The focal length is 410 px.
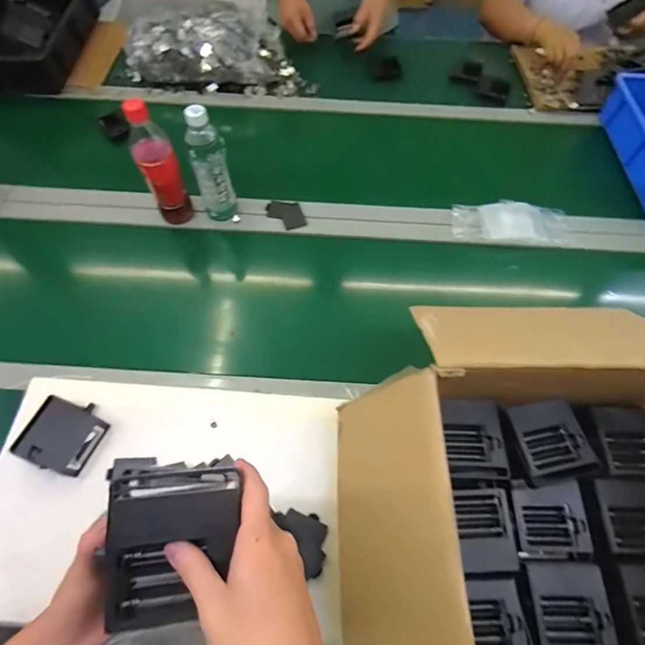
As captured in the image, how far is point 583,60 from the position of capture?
3.408 ft

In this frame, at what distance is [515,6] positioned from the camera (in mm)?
1016

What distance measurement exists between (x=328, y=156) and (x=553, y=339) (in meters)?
0.94

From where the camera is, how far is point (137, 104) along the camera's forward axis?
61.7cm

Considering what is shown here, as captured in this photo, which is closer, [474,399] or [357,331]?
[474,399]

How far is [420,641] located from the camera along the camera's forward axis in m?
0.36

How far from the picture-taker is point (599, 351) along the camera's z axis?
441 millimetres

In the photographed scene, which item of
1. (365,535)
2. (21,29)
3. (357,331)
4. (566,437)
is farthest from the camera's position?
(357,331)

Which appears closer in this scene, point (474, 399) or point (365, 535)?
point (365, 535)

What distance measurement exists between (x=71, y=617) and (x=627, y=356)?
1.860 feet

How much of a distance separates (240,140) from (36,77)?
50.7 centimetres

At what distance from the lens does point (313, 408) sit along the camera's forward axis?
0.67 m

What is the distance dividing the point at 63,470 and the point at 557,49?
1394 millimetres

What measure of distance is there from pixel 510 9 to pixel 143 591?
4.474ft

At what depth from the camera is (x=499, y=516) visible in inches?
17.87

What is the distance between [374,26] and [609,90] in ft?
1.92

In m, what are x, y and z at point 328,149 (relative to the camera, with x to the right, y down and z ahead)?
(0.018, -0.507, 1.190)

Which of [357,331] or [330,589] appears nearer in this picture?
[330,589]

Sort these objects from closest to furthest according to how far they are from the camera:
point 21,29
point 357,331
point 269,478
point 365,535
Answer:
1. point 365,535
2. point 269,478
3. point 21,29
4. point 357,331

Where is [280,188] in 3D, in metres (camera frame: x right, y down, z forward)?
(-0.140, -0.444, 1.345)

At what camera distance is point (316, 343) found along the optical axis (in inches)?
86.09

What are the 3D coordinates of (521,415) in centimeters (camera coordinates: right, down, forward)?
(24.8, 11.7, 50.7)

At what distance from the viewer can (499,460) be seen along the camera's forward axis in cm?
47.7
